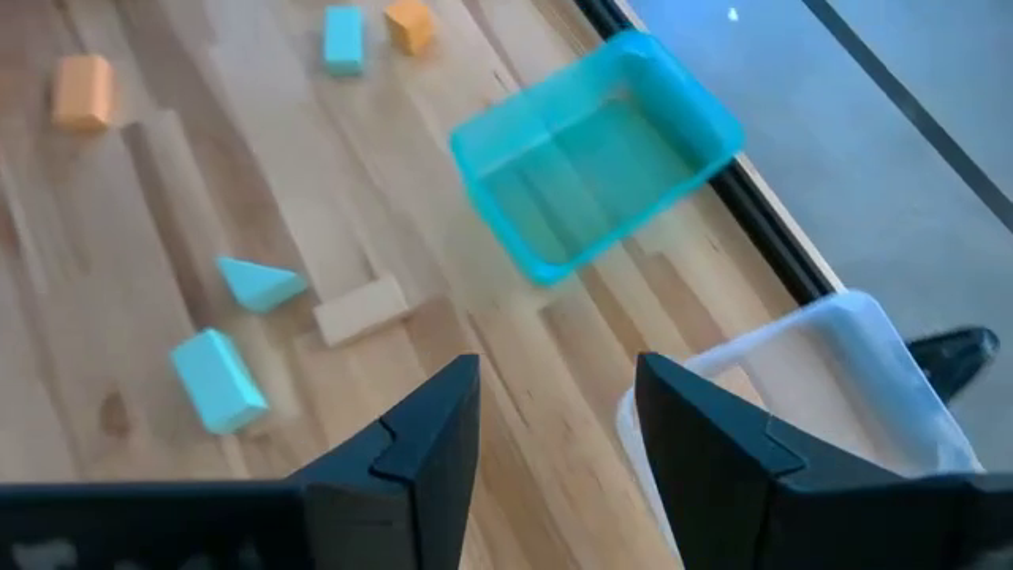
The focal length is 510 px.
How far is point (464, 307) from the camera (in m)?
0.384
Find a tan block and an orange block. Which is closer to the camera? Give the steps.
Tan block: at (371, 307), depth ~ 36.5 cm
Orange block: at (83, 87), depth ~ 40.5 cm
Comparison: 36.5 < 40.5
Closer to the camera: tan block
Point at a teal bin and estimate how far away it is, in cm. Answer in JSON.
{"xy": [613, 136], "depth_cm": 43.7}
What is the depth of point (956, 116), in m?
1.550
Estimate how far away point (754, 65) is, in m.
1.554
